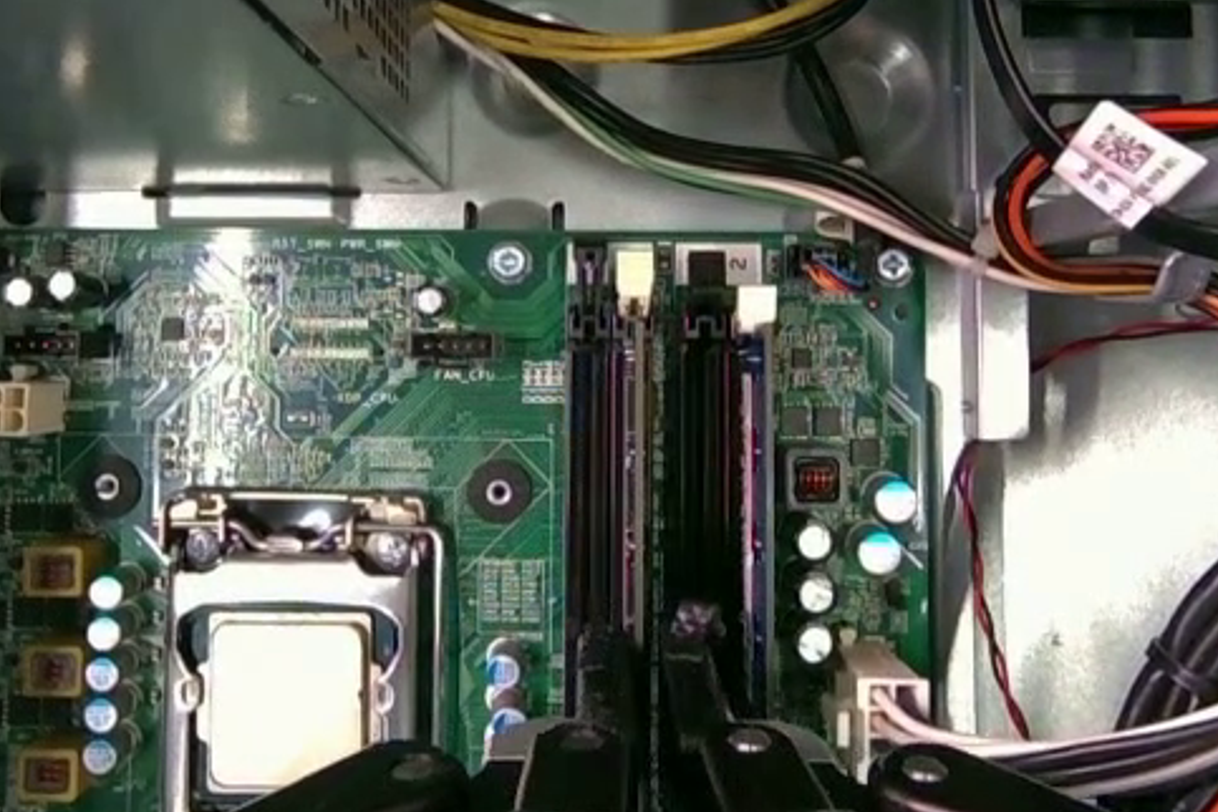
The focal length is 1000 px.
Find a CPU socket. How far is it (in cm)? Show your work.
Location: (308, 596)
Opposite edges: (167, 664), (439, 660)
Size in the image = sqrt((439 - 167)^2 + (664 - 660)^2) = 272 px
Actual size ≈ 5.0 cm
Distance from the camera = focal length * actual size / size in the image = 1000 * 5.0 / 272 = 18.4 cm
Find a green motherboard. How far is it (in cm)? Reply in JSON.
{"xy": [39, 427], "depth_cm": 18.5}
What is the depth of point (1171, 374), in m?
0.20
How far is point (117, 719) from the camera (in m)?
0.18
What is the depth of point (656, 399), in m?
0.18
